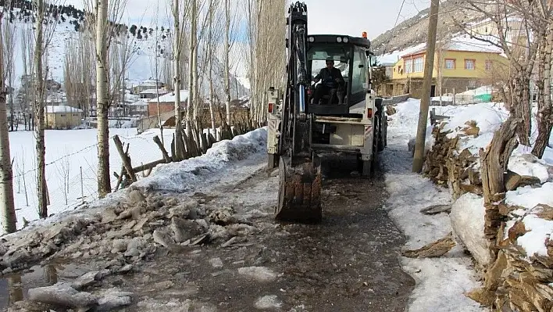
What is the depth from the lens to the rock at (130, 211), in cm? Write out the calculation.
Edges: (117, 218), (142, 208)
Actual span parallel to the image plane ≈ 36.7 cm
Apparent span = √((142 - 117)² + (218 - 208)²) = 27 px
Focal length ≈ 450 px
Distance from the camera = focal length · actual span / apparent span = 450 · 36.7 / 27 = 611.7 cm
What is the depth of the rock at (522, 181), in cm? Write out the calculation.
Edges: (503, 183), (539, 178)
Actual span parallel to the image plane ≈ 34.5 cm
Apparent span = √((539 - 503)² + (183 - 178)²) = 36 px
Distance from the camera = focal length · actual span / apparent span = 450 · 34.5 / 36 = 431.2 cm
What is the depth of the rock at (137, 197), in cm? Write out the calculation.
Edges: (127, 197), (145, 197)
Actual span parallel to the image plane ≈ 27.5 cm
Apparent span = 145 - 127 = 18 px
Distance from the camera = focal length · actual span / apparent span = 450 · 27.5 / 18 = 687.5 cm
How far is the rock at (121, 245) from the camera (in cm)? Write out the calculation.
Edges: (112, 245), (128, 245)
Actual span parallel to the image plane ≈ 18.3 cm
Apparent span = 128 - 112 = 16 px
Distance from the camera = focal length · actual span / apparent span = 450 · 18.3 / 16 = 514.7 cm
